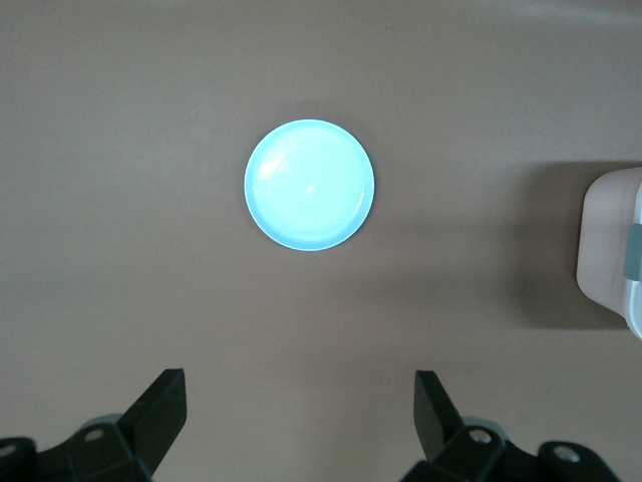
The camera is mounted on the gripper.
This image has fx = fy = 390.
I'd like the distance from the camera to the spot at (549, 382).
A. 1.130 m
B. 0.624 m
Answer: B.
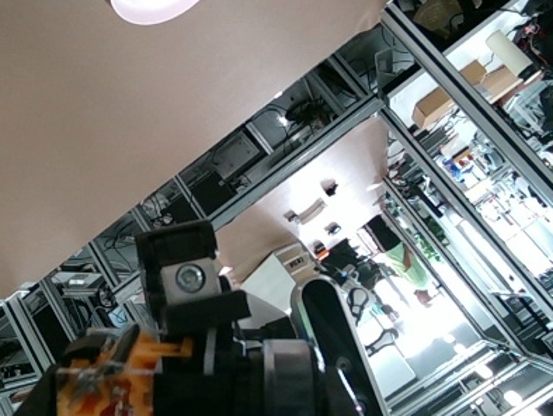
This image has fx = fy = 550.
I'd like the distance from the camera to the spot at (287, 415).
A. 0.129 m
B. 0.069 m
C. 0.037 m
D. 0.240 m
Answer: A.
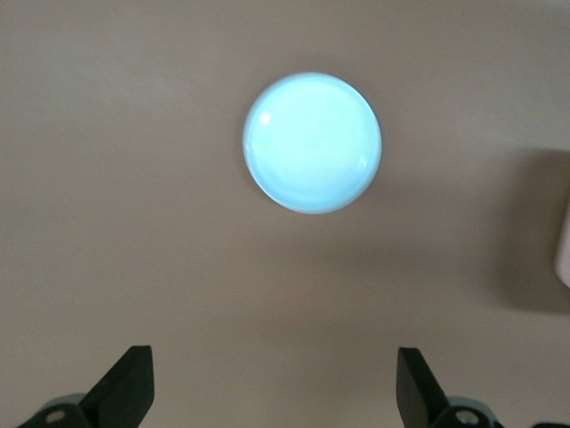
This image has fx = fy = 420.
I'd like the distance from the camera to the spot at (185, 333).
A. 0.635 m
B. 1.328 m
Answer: A.
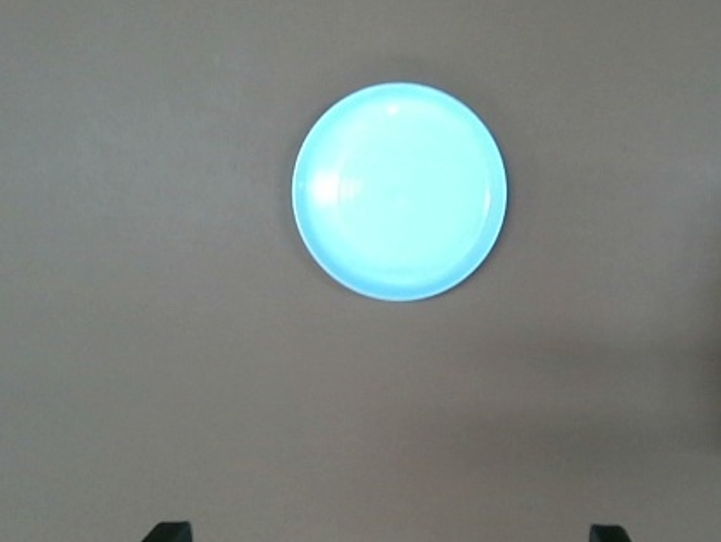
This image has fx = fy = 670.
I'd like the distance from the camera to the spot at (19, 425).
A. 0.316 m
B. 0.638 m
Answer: B.
